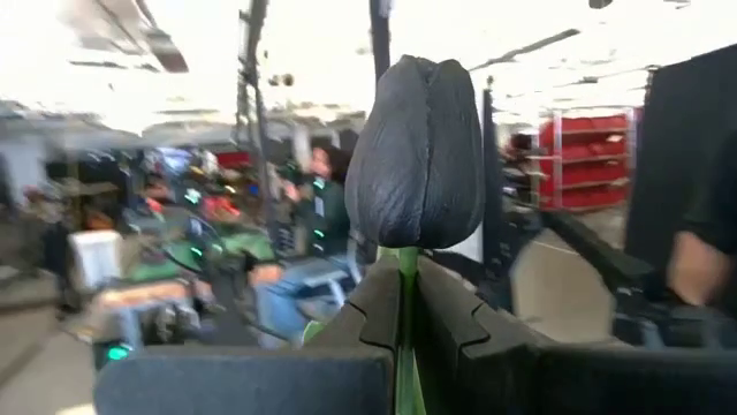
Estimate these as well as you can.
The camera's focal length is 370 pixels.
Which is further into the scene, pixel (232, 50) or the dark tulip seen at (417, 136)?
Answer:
Pixel (232, 50)
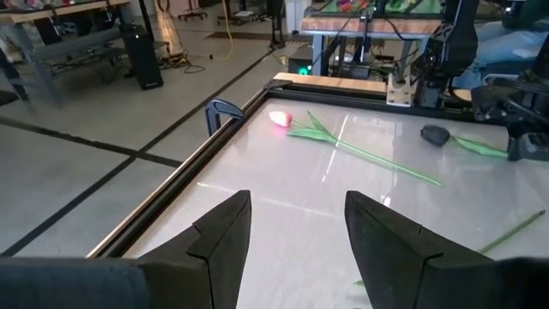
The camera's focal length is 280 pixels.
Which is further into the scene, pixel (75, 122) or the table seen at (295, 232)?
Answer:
Pixel (75, 122)
